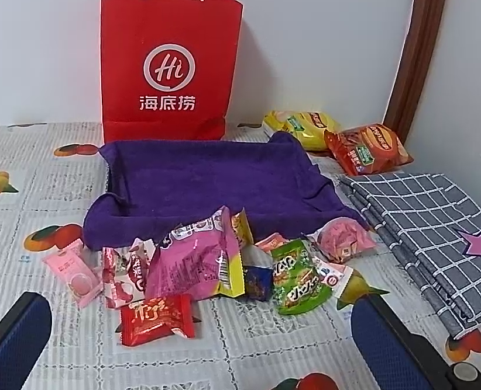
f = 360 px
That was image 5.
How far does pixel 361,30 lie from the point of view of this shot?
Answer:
28.4 in
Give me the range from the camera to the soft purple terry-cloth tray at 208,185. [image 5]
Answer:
21.8 in
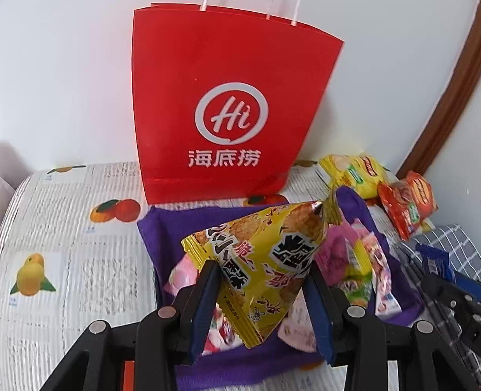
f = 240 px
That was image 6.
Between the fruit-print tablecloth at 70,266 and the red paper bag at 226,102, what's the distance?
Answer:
11.1 in
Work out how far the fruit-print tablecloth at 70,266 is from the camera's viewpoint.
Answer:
9.6 in
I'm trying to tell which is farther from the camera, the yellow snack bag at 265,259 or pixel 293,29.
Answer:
pixel 293,29
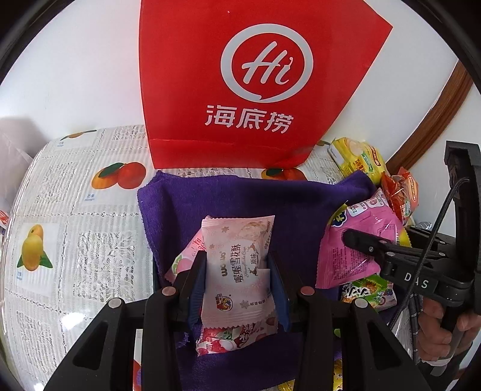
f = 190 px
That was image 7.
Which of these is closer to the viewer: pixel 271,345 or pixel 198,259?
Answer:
pixel 198,259
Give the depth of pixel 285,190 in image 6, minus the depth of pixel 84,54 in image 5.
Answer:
-6.9 in
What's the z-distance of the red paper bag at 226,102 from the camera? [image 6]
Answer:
9.8 in
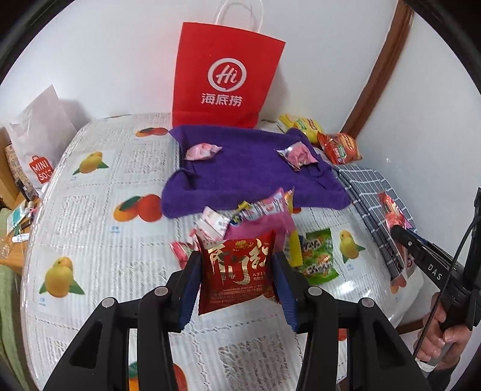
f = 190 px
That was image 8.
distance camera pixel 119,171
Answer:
11.4 in
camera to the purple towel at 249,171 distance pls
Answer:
14.2 in
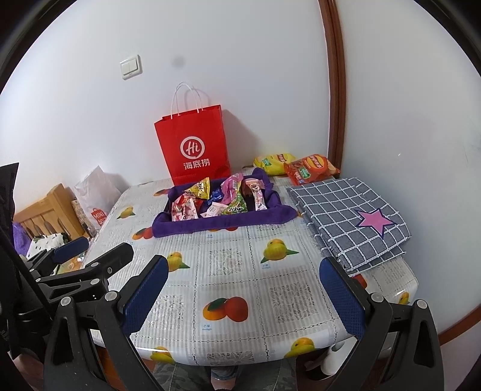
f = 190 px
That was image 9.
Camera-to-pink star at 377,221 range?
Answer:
15.1 in
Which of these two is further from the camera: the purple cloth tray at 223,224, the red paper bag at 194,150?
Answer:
the red paper bag
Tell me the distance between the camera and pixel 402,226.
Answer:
13.8 in
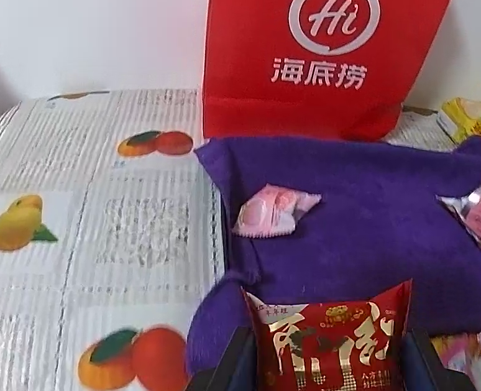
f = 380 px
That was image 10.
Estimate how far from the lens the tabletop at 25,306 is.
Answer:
10.1 in
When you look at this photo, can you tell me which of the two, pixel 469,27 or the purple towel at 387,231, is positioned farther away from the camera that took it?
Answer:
pixel 469,27
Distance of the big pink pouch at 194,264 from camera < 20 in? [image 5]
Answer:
yes
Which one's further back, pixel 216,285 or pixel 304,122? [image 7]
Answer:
pixel 304,122
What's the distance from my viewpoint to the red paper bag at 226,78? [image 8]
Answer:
12.9 in
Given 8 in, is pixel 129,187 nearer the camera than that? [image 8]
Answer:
no
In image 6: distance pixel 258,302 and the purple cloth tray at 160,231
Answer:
8.1 in
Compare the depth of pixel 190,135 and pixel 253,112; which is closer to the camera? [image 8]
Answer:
pixel 190,135
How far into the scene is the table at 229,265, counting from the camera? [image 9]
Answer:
14.9 in
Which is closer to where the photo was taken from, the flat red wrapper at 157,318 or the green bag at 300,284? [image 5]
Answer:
the flat red wrapper
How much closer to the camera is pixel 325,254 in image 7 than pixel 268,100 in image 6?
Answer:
3.2 in
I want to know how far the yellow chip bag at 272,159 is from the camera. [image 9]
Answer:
26.9 in
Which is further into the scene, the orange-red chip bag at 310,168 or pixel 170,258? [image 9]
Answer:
the orange-red chip bag at 310,168
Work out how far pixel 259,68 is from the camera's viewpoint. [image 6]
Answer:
8.8 in
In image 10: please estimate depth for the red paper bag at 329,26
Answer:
12.6 in
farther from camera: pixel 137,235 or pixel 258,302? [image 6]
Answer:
pixel 137,235
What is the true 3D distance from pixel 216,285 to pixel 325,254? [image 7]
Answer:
5.0 in
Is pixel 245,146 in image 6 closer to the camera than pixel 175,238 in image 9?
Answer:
yes
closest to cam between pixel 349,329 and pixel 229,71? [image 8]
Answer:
pixel 349,329
